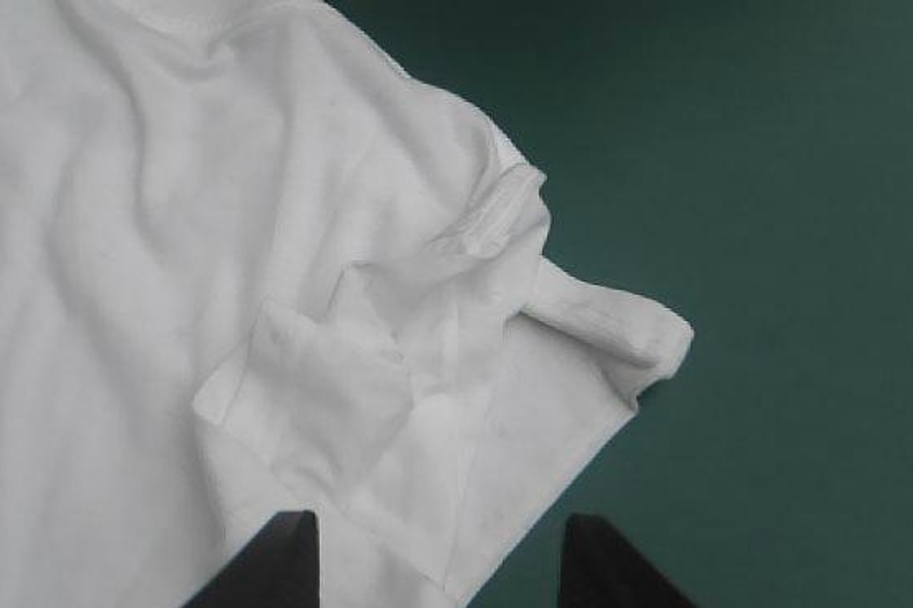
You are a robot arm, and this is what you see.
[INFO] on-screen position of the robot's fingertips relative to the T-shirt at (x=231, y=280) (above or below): below
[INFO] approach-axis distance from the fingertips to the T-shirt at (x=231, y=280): 21 cm
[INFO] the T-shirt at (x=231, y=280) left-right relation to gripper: left
